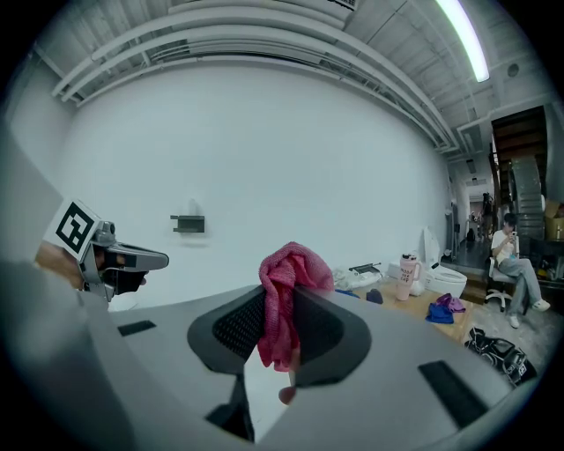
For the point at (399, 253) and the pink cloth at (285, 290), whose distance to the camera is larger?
the point at (399, 253)
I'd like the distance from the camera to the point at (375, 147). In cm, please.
approximately 101.0 cm
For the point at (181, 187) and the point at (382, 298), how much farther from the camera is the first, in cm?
approximately 12.6 cm
